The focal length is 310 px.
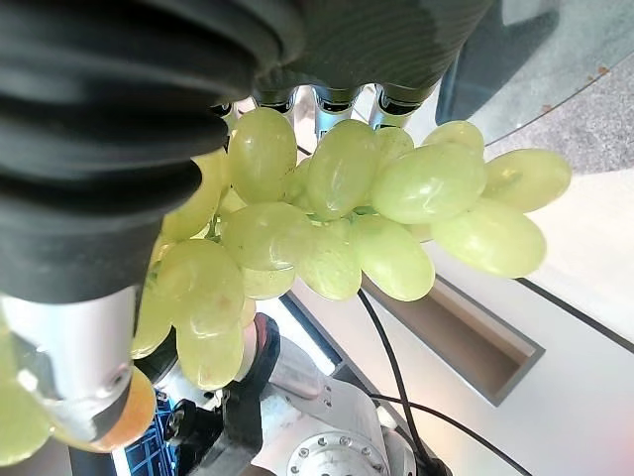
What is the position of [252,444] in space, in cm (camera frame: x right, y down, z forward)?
(-2.6, 9.3, 15.4)

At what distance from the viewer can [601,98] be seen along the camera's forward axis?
28.46 inches

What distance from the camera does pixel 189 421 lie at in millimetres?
174

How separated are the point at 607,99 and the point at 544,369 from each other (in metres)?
1.00

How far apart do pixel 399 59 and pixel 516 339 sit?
1581mm

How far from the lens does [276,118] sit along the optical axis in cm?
10.6

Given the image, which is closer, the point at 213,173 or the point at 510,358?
the point at 213,173

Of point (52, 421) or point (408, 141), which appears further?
point (408, 141)

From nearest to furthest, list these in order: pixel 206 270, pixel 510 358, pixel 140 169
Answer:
pixel 140 169, pixel 206 270, pixel 510 358

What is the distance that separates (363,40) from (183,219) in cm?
7.0

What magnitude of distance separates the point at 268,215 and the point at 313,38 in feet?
0.15

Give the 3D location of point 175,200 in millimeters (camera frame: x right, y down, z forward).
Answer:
(-24, -10, 57)

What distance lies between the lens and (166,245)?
0.330ft

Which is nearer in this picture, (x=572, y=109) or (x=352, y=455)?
(x=352, y=455)

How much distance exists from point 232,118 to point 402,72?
70mm

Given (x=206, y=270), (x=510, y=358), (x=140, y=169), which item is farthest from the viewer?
(x=510, y=358)

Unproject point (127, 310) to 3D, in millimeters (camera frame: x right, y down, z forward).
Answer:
(-35, 11, 62)

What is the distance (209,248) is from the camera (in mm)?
101

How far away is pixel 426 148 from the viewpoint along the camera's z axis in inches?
3.59

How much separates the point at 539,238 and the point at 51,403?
13.1 centimetres

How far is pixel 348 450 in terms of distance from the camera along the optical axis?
199mm

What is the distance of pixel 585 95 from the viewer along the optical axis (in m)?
0.74

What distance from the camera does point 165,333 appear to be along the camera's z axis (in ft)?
0.34
